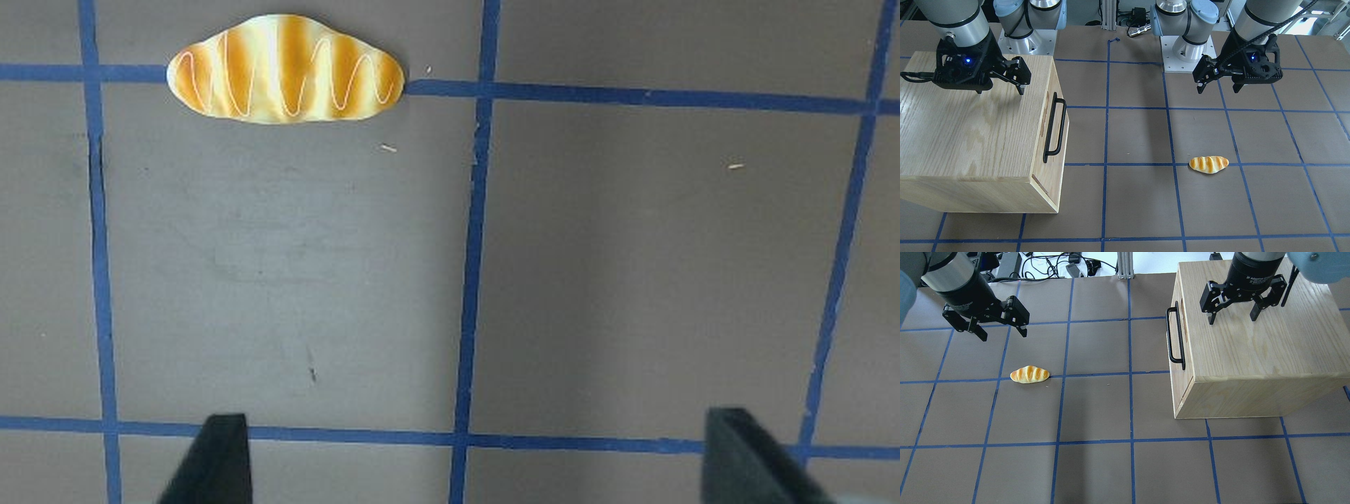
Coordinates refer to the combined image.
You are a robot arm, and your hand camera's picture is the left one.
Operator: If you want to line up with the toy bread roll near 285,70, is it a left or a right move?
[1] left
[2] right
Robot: [1] left
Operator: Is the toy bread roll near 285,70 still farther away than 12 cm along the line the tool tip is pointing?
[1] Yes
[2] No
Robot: [1] Yes
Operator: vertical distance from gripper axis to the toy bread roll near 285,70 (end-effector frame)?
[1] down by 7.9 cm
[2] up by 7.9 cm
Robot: [2] up by 7.9 cm
